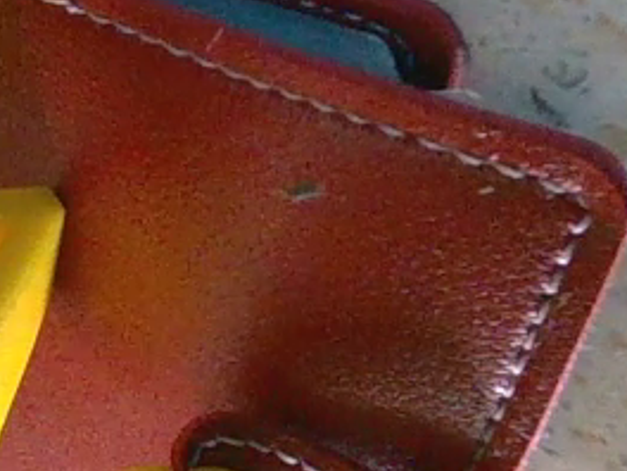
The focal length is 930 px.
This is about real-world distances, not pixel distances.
point-to-point distance pixel [207, 403]–pixel [279, 303] = 0.018 meters
pixel [70, 10] camera distance = 0.086 meters
viewer distance to pixel [219, 22] = 0.079 meters
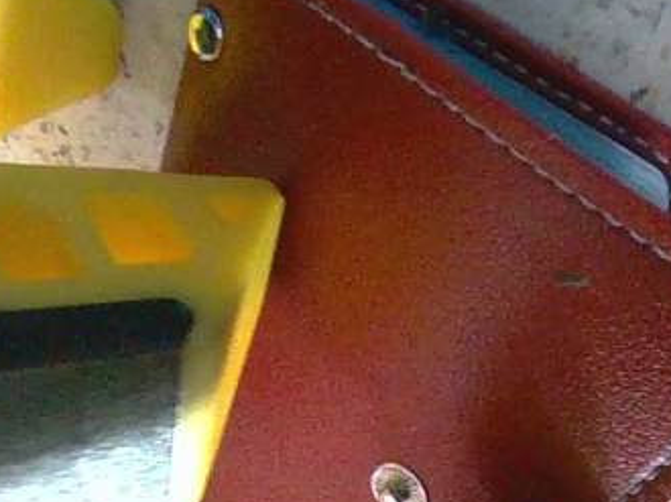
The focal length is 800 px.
point-to-point distance pixel [218, 417]–pixel [364, 74] = 0.043 meters
pixel [218, 417] camera distance = 0.085 meters
viewer distance to pixel [539, 236] = 0.087 meters
